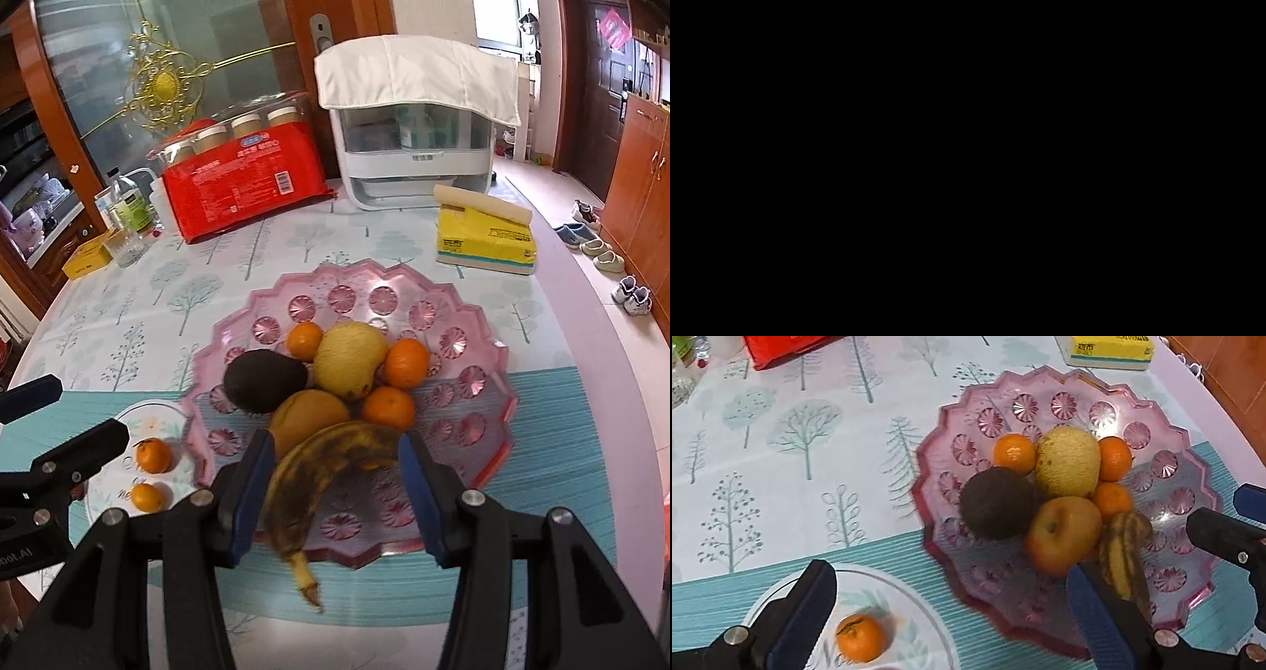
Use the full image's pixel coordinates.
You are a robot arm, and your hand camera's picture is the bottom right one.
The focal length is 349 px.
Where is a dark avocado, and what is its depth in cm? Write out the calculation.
Location: (997, 504)
Opposite edges: (962, 488), (1031, 522)
Apparent size = √((1031 - 962)² + (522 - 488)²) = 77 px
True size ≈ 6.0 cm
Distance = focal length × true size / apparent size = 349 × 6.0 / 77 = 27.2 cm
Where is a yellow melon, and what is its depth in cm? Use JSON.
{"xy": [1067, 461], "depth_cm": 27.8}
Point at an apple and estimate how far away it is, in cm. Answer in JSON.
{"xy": [1062, 532], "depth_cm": 24.2}
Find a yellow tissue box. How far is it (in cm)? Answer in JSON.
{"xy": [1105, 339], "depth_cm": 41.6}
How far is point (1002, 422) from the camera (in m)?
0.338
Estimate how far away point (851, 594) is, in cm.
28.1
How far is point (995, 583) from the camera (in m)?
0.240
